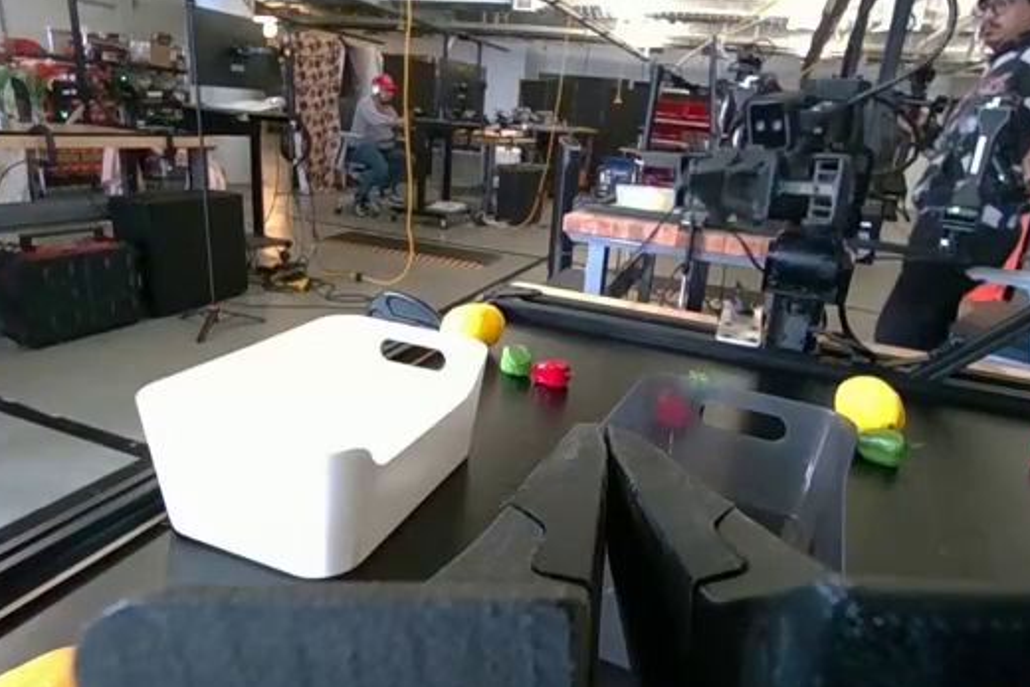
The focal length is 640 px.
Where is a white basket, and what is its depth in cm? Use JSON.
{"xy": [302, 462], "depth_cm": 30.8}
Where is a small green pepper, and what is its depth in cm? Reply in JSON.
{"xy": [884, 446], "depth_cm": 51.7}
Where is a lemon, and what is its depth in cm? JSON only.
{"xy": [866, 400], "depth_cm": 55.2}
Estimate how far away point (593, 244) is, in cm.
183.9
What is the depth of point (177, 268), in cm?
314.6
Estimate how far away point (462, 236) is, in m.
5.031
